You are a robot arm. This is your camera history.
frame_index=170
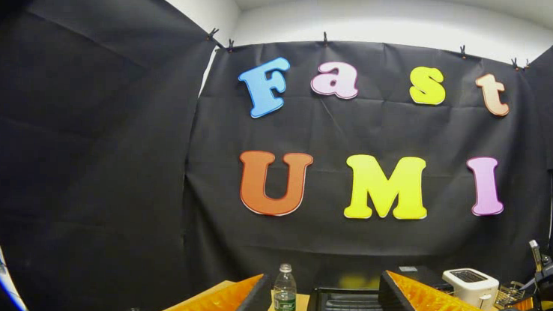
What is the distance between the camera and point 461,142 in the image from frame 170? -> Its depth is about 79.9cm.
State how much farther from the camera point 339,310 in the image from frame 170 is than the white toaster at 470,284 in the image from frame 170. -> 14.8cm farther.
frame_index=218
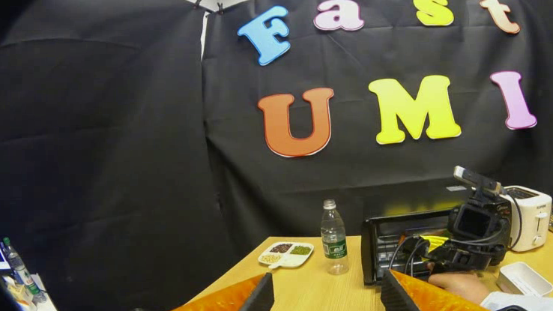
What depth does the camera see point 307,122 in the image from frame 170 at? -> The depth is 101.5cm.
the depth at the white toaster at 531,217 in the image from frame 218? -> I'd estimate 28.7cm.
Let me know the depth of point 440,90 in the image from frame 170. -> 91.1cm.
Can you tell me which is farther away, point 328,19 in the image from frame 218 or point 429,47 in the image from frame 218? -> That's point 328,19 in the image from frame 218.
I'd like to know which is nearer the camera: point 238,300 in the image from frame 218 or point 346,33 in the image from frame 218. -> That would be point 238,300 in the image from frame 218.
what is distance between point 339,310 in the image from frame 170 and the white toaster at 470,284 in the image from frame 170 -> 37.2cm
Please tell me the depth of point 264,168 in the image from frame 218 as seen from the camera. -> About 96.1cm.
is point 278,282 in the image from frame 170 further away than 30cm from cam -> yes
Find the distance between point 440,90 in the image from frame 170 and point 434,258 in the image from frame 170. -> I'd say 87.4cm.
